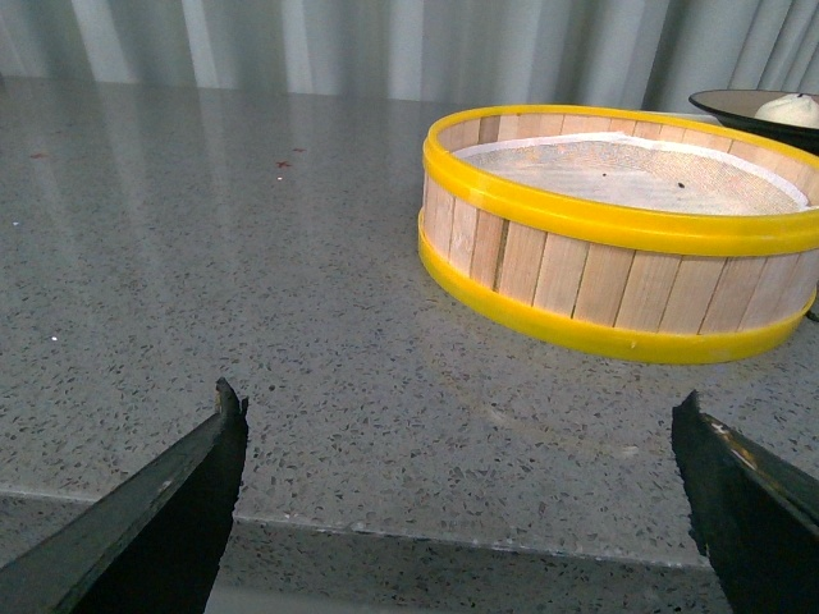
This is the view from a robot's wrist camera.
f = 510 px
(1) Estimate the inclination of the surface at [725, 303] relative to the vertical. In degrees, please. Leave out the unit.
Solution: 2
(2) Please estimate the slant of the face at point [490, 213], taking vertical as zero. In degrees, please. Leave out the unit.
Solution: 6
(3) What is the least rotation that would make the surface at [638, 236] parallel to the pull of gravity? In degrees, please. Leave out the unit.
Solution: 9
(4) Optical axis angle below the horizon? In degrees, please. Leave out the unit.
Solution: 32
